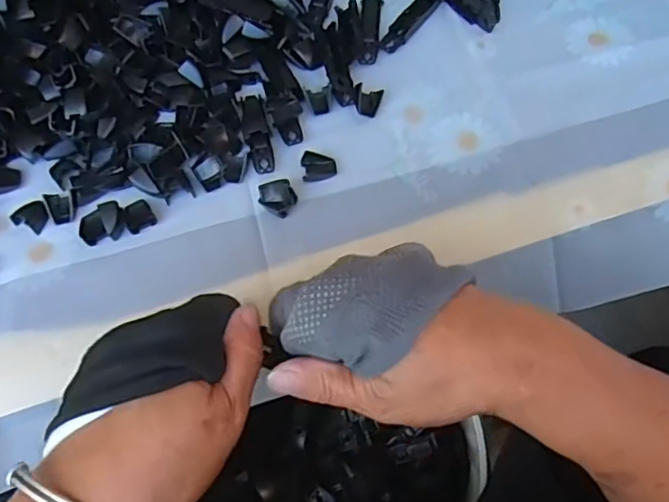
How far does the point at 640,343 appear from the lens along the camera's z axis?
85.3 centimetres

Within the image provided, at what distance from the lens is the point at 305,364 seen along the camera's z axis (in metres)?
0.281

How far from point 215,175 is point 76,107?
0.115 meters

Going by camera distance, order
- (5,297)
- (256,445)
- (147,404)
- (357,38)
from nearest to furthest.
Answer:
(147,404) → (5,297) → (357,38) → (256,445)

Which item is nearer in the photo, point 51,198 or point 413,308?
point 413,308

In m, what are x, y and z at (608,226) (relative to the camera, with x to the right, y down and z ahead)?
(0.177, -0.016, 0.380)

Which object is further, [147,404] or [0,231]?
[0,231]

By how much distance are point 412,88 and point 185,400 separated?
0.893ft

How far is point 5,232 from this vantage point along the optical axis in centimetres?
39.9

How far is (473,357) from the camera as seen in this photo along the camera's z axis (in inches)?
10.51

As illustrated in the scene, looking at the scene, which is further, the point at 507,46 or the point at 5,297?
the point at 507,46

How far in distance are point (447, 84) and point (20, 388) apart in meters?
0.337

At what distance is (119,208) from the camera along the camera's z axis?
39.2 cm

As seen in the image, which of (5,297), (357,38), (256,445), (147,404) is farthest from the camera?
(256,445)

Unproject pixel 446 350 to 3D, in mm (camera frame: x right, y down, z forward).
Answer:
(50, 44, 268)

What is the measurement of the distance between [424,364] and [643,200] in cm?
21.3

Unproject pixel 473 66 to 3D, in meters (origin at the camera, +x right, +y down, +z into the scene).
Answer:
(0.102, -0.136, 0.427)

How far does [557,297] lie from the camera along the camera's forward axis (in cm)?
38.8

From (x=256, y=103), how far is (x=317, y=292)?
192mm

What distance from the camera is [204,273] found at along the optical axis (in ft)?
1.250

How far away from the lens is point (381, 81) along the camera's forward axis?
0.425m

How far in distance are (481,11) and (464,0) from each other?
16mm

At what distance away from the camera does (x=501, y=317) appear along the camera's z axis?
0.917 ft
